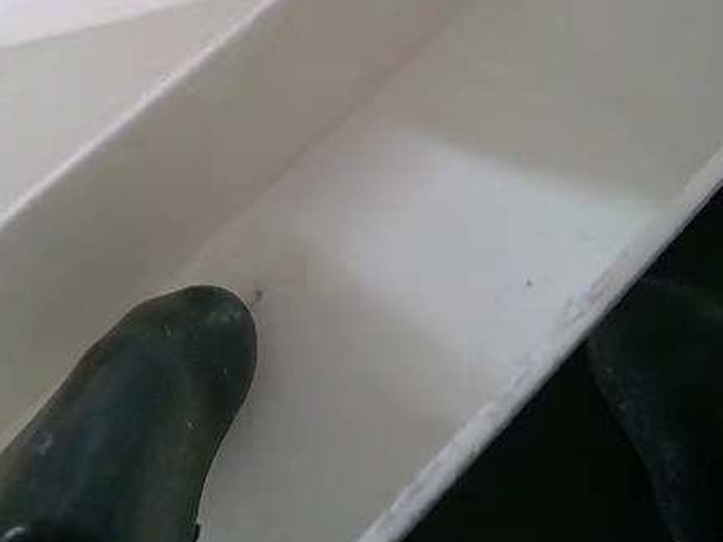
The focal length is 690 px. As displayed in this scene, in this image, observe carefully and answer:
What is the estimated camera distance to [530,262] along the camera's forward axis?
4.33 inches

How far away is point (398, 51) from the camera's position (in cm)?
14.3

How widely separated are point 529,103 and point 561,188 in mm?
23

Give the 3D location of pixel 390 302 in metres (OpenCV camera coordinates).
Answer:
(0.005, 0.005, 0.113)

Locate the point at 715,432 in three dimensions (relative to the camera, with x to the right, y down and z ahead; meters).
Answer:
(0.037, 0.017, 0.070)

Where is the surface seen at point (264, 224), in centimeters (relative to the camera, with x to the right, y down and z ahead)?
(-1.8, -0.9, 12.7)

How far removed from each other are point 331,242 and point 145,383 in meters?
0.059

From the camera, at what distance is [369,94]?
5.55 inches

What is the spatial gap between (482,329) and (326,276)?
0.096 ft

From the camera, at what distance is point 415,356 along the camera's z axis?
10.6cm

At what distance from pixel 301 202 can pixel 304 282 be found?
0.018 metres

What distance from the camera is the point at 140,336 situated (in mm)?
74

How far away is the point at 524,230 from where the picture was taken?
114 mm

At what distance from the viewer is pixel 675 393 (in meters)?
0.077

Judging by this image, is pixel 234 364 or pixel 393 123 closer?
pixel 234 364

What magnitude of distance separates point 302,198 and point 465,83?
0.041 m

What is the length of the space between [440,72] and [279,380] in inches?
2.86

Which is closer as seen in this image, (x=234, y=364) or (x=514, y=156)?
(x=234, y=364)

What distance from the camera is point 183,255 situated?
0.123 meters

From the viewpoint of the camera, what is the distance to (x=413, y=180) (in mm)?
127
